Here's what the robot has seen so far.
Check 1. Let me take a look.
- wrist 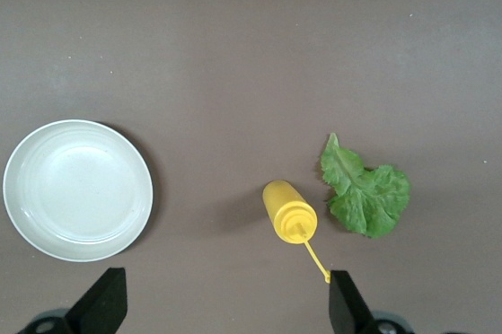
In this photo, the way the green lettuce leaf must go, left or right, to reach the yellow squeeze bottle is left.
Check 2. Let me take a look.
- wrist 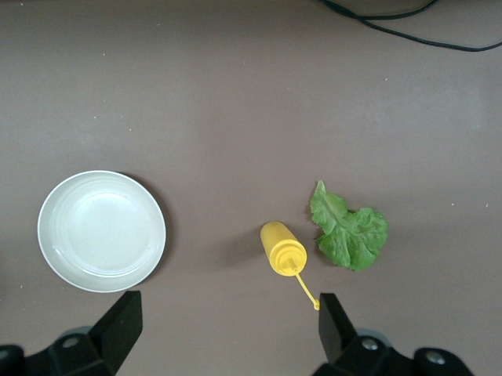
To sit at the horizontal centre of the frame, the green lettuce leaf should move left.
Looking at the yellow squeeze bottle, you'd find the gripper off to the left in this shot.
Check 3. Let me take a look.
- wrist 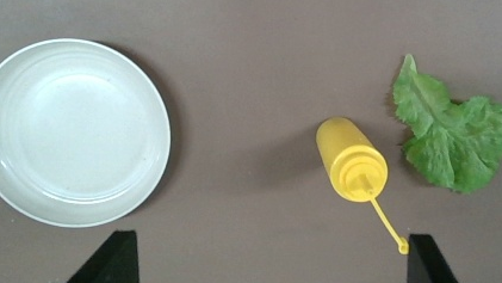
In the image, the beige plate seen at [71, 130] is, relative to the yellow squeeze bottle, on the left.
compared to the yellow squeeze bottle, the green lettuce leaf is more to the right in this shot.
